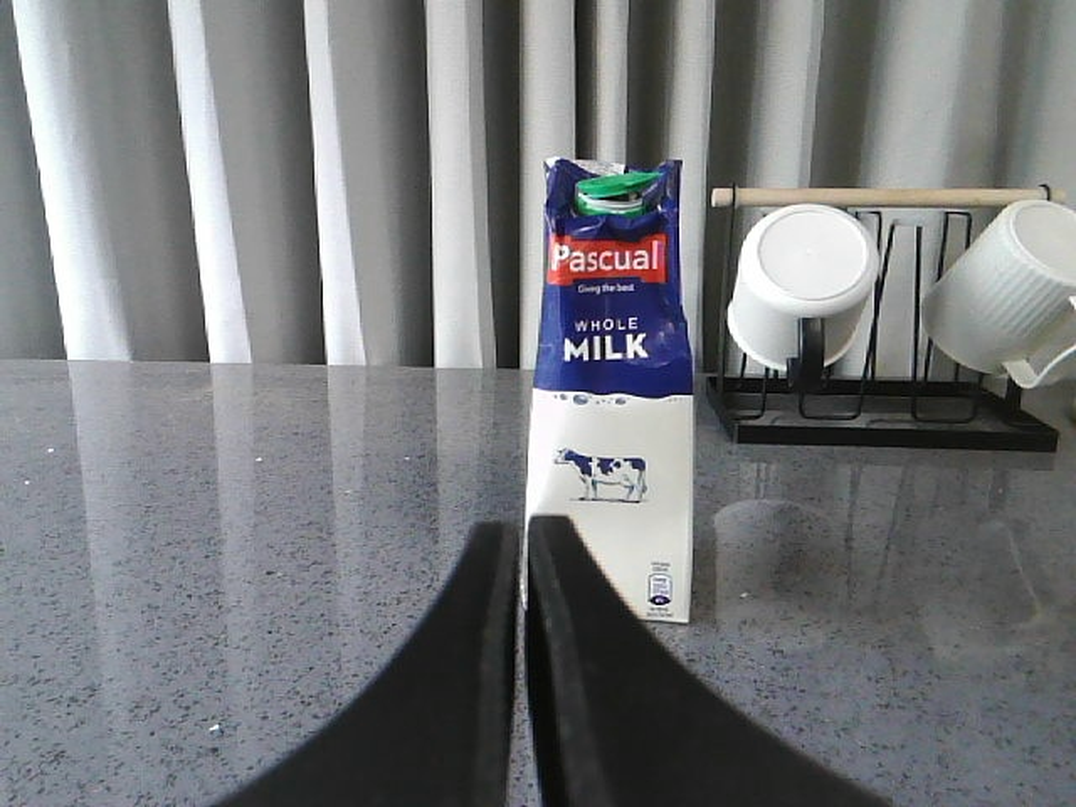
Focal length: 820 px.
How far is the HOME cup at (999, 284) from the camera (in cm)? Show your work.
True span ~ 11.4 cm
Opposite edges: (999, 214), (999, 374)
Span in pixels = 374 - 214 = 160 px
Distance = focal length * true span / span in pixels = 820 * 11.4 / 160 = 58.4 cm
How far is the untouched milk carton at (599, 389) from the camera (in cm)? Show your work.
True span ~ 6.6 cm
Opposite edges: (533, 388), (691, 391)
Span in pixels = sqrt((691 - 533)**2 + (391 - 388)**2) = 158 px
Distance = focal length * true span / span in pixels = 820 * 6.6 / 158 = 34.3 cm
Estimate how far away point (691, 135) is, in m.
0.734
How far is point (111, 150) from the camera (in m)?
0.775
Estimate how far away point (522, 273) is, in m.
0.801
